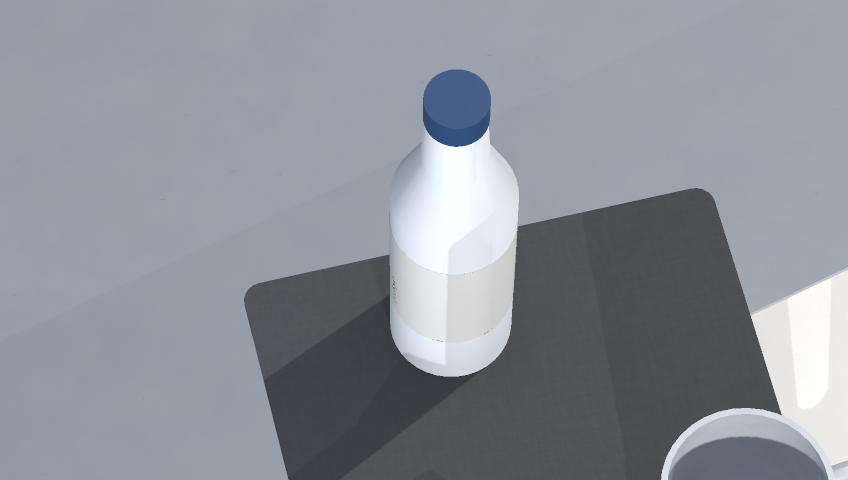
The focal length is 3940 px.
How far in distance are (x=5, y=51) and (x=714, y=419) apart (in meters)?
1.012

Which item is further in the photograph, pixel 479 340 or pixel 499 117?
pixel 499 117

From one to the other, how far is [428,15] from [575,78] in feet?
0.368

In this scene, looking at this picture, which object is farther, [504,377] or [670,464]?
[504,377]

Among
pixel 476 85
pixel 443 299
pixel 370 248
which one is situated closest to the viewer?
pixel 476 85

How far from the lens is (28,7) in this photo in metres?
2.722

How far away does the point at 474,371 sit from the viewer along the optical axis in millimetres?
1936

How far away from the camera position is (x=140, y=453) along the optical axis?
8.444 ft

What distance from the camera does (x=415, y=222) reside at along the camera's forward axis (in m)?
1.808

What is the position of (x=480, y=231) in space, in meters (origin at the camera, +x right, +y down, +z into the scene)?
(0.026, -0.004, 1.807)

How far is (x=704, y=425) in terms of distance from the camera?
1.811 metres

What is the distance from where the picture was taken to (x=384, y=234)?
8.680 feet

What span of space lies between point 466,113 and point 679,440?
0.622 feet

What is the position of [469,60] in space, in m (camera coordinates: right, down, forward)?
(0.031, -0.123, 2.705)

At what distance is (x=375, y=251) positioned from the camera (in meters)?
2.640

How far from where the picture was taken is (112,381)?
8.518ft

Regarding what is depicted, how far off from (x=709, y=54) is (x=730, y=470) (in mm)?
872
